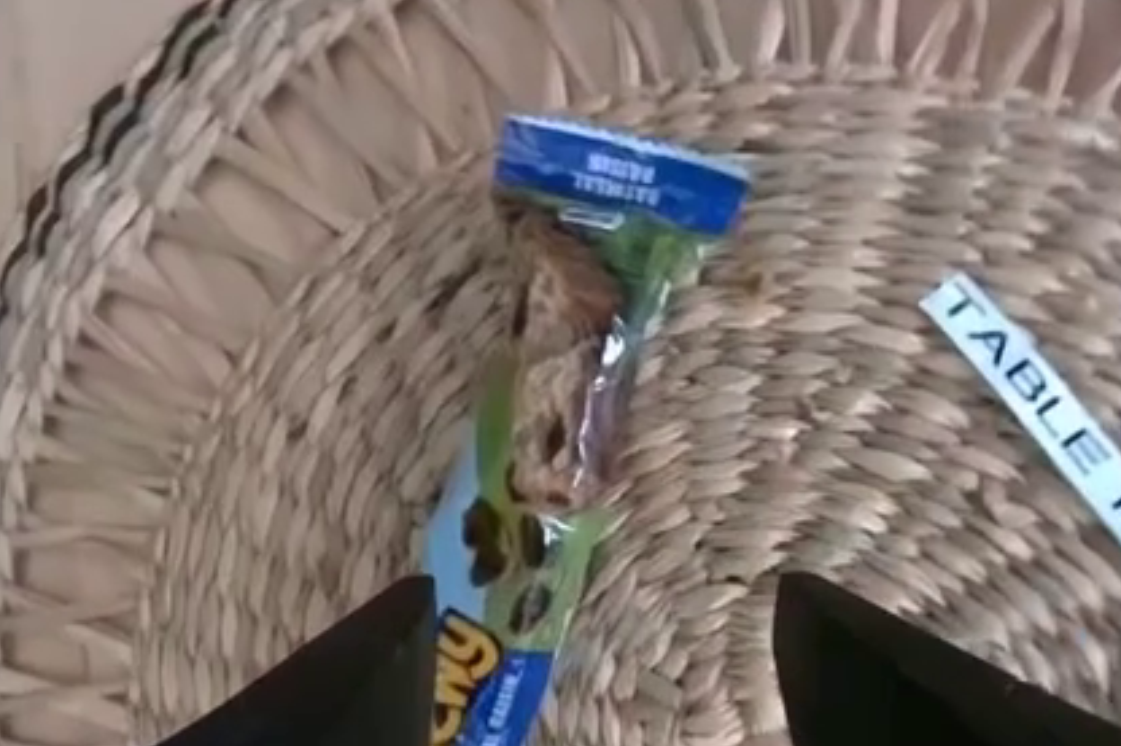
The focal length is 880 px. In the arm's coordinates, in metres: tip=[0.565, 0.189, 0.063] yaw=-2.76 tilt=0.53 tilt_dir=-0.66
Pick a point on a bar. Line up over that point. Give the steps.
Bar: pixel (551, 483)
Spot straight below the gripper: (670, 586)
Offset right in the picture ≈ -0.015 m
Offset up in the picture ≈ 0.018 m
Picture right, in the arm's axes = (cos(yaw), sin(yaw)) = (cos(-2.76), sin(-2.76)) = (-0.928, -0.372)
Picture up, in the arm's axes = (-sin(yaw), cos(yaw)) = (0.372, -0.928)
Move = offset right · picture right + offset up · picture up = -0.015 · (-0.928, -0.372) + 0.018 · (0.372, -0.928) = (0.021, -0.011) m
Goal = tip + move = (0.565, 0.189) + (0.021, -0.011) = (0.586, 0.178) m
Distance to move = √(0.021² + (-0.011)²) = 0.024 m
Lined up to begin with (within 0.02 m)? 0.024 ≥ 0.02, so no
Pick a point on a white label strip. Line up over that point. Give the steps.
White label strip: pixel (1092, 469)
Spot straight below the gripper: (670, 586)
Offset right in the picture ≈ 0.071 m
Offset up in the picture ≈ 0.020 m
Picture right, in the arm's axes = (cos(yaw), sin(yaw)) = (cos(-2.76), sin(-2.76)) = (-0.928, -0.372)
Picture up, in the arm's axes = (-sin(yaw), cos(yaw)) = (0.372, -0.928)
Move = offset right · picture right + offset up · picture up = 0.071 · (-0.928, -0.372) + 0.020 · (0.372, -0.928) = (-0.058, -0.045) m
Goal = tip + move = (0.565, 0.189) + (-0.058, -0.045) = (0.507, 0.144) m
Distance to move = √((-0.058)² + (-0.045)²) = 0.073 m
Lined up to begin with (within 0.02 m)? 0.073 ≥ 0.02, so no
